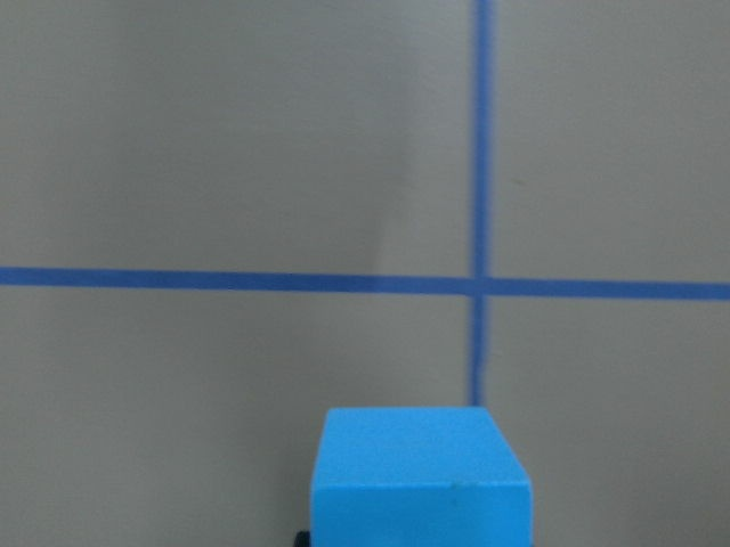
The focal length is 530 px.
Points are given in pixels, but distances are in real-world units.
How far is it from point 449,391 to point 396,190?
0.411 ft

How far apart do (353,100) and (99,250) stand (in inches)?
6.81

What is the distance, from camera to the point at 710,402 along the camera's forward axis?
1.061 feet

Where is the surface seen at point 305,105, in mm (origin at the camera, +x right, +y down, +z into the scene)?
(-35, -97, 306)

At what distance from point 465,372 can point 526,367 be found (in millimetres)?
37

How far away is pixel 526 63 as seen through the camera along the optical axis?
30.9 cm

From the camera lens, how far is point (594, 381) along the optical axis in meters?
0.319

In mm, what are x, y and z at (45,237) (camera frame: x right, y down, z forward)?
(-188, -20, 309)

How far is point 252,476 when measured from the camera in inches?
12.68

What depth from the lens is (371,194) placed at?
1.017 ft

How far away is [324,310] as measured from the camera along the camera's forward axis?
313 millimetres

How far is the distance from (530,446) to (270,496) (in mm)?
163

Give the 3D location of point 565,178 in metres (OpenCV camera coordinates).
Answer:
(0.119, -0.055, 0.312)

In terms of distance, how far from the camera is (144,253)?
1.020ft

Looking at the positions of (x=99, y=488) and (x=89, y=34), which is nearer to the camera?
(x=89, y=34)

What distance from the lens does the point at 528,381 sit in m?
0.319

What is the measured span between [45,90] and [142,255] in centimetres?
10.9

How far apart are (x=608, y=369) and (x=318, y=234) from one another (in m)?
0.193

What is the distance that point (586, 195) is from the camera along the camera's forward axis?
1.027 feet
